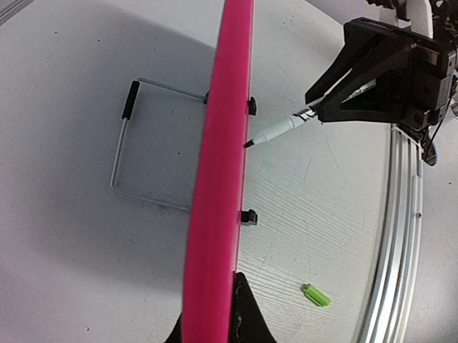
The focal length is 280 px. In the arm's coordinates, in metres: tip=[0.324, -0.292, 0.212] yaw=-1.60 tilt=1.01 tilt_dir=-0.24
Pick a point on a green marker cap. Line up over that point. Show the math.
Green marker cap: pixel (319, 299)
Going straight down, the gripper lands at: (162, 283)
Gap right in the image ≈ 0.194 m
Gap up in the image ≈ -0.024 m
Image right, in the arm's axes = (cos(yaw), sin(yaw)) = (cos(-1.60), sin(-1.60)) = (-0.029, -1.000)
Image up, in the arm's axes = (-sin(yaw), cos(yaw)) = (1.000, -0.029)
Move = gap right · image right + gap up · image up = 0.194 · (-0.029, -1.000) + (-0.024) · (1.000, -0.029) = (-0.030, -0.193) m
New position = tip + move = (0.324, -0.292) + (-0.030, -0.193) = (0.294, -0.485) m
Length of the move = √((-0.030)² + (-0.193)²) = 0.195 m
Lined up already (within 0.02 m)? 0.195 ≥ 0.02, so no
